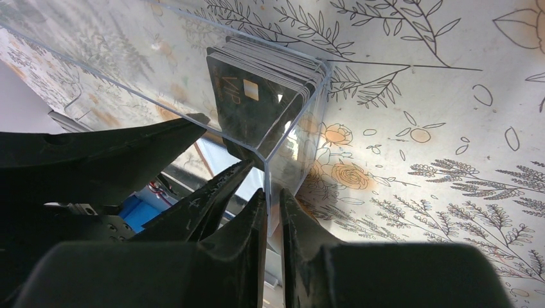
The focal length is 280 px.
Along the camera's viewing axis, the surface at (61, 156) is 10.8 cm out.
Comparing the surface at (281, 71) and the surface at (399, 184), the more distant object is the surface at (399, 184).
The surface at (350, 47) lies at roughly 12.1 cm from the camera.
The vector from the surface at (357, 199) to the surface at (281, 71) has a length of 12.3 cm.
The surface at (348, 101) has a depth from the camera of 14.4 cm.
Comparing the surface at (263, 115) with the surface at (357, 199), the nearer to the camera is the surface at (263, 115).
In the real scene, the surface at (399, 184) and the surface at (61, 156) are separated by 17.4 cm, point to point.
